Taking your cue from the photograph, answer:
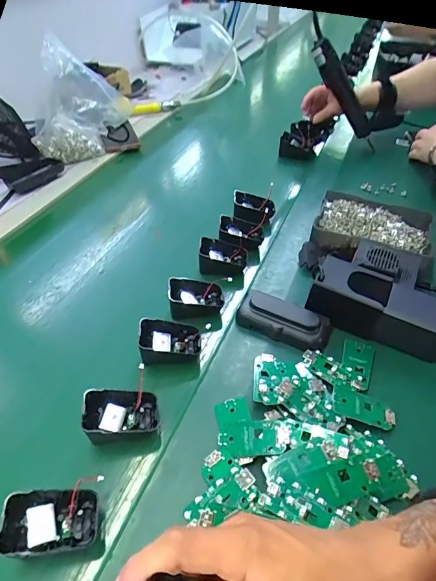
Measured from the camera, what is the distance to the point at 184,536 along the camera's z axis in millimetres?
208

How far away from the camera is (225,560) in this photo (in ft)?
0.670

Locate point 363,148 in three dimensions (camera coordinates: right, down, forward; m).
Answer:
(0.302, -0.295, 0.805)

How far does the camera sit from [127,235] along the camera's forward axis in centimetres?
61.9

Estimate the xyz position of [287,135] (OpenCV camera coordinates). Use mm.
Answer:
(144, -320, 806)

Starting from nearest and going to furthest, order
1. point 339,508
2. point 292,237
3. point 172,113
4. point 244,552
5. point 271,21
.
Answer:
point 244,552 < point 339,508 < point 292,237 < point 172,113 < point 271,21

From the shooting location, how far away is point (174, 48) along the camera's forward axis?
1.265 m

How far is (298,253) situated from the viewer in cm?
55.7

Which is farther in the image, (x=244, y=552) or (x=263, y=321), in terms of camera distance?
(x=263, y=321)

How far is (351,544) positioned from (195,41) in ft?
4.574

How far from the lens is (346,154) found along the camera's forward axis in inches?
30.32

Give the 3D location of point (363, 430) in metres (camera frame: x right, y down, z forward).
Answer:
(0.140, 0.135, 0.374)

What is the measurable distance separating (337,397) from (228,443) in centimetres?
11.7

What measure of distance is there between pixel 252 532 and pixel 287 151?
738 mm

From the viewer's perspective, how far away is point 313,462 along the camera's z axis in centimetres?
33.2

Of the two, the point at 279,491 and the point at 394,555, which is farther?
the point at 279,491

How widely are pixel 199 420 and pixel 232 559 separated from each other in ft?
0.594

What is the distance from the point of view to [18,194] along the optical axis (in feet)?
2.341

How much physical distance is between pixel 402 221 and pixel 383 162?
0.936 ft

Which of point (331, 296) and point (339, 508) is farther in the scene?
point (331, 296)

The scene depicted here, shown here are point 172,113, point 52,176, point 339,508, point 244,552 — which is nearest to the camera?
point 244,552

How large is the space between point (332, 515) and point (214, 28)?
130.6 cm

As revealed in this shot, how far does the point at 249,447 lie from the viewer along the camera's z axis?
35.1cm
